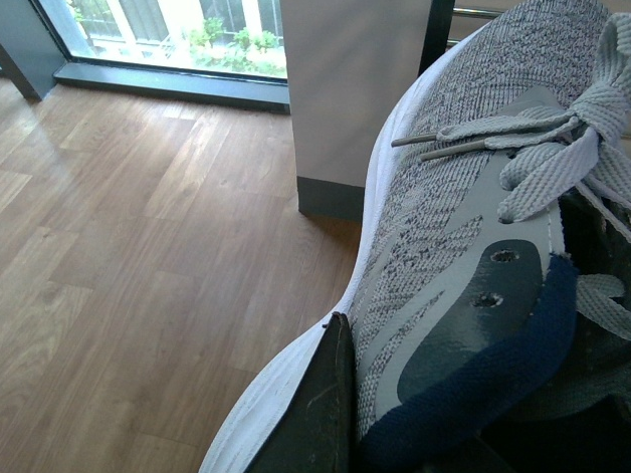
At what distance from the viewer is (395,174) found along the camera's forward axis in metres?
0.124

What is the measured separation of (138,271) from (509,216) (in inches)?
33.17

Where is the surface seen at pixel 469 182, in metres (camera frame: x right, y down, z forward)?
(0.037, -0.013, 0.095)

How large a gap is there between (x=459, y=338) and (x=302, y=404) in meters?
0.028

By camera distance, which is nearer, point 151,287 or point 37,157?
point 151,287

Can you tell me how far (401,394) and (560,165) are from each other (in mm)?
57

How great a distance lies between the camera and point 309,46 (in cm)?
54.5

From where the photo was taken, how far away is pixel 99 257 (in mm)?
846

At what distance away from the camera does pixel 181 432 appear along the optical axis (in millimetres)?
632

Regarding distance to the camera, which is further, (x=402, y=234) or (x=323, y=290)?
(x=323, y=290)

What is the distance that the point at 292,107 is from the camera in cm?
64.1

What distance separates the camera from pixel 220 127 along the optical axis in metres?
1.086

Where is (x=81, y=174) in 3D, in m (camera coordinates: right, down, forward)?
(-0.588, -0.157, 1.003)

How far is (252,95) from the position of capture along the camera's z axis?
3.697 feet

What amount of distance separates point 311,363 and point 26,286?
0.943m

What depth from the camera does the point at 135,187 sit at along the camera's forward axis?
3.164 ft
